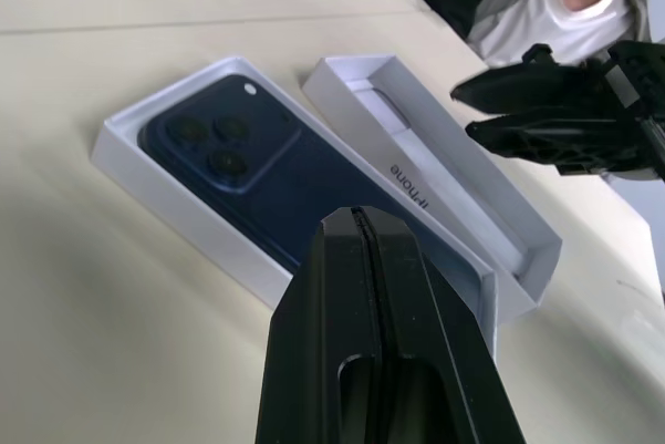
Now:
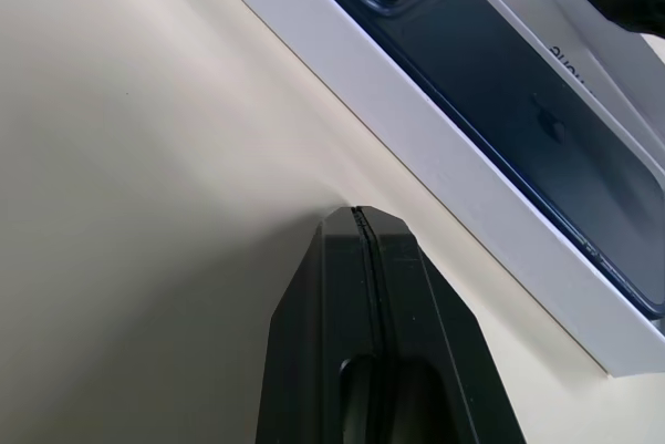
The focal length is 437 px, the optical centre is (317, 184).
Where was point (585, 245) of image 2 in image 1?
hidden
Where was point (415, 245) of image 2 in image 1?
on the gripper
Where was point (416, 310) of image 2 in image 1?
on the gripper
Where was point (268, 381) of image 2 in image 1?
on the gripper
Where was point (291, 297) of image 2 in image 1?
on the gripper
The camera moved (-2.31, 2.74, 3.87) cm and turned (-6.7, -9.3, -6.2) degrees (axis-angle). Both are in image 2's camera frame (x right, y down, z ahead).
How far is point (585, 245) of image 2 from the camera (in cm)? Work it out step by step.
Same point in image 1: hidden, so can't triangulate
Depth ≈ 11.1 cm
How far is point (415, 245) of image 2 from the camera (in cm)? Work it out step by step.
Same point in image 1: it moves with the camera, so can't triangulate
Depth ≈ 7.3 cm
